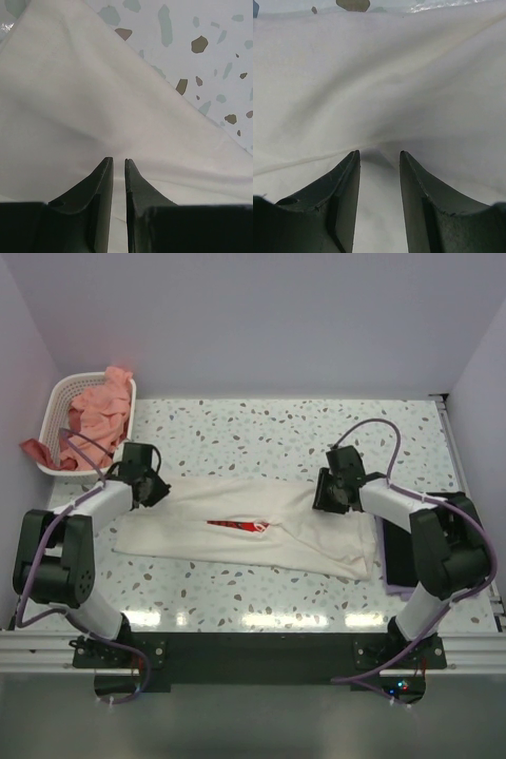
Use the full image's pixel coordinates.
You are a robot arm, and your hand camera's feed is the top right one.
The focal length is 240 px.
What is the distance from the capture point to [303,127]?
178 mm

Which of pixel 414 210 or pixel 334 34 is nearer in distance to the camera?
pixel 414 210

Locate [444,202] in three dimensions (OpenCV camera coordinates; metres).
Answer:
(0.020, 0.023, 0.072)

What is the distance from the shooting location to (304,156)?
0.613 ft

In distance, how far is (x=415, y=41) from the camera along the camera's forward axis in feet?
0.46

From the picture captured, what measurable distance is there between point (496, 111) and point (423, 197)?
0.295 feet

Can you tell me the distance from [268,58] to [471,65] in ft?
0.44

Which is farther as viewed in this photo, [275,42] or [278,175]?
[278,175]

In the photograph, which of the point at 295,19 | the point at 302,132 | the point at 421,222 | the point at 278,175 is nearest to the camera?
the point at 421,222

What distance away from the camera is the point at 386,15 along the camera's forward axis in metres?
0.14

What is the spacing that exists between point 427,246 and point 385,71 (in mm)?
110

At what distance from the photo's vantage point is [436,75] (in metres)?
0.14

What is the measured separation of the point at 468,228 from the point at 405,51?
119mm

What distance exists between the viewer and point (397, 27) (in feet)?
0.46

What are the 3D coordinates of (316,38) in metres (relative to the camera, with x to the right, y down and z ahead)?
(-0.040, -0.056, 0.153)

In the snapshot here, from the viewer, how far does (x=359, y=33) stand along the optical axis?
0.476 ft

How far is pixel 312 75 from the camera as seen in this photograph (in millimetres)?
162

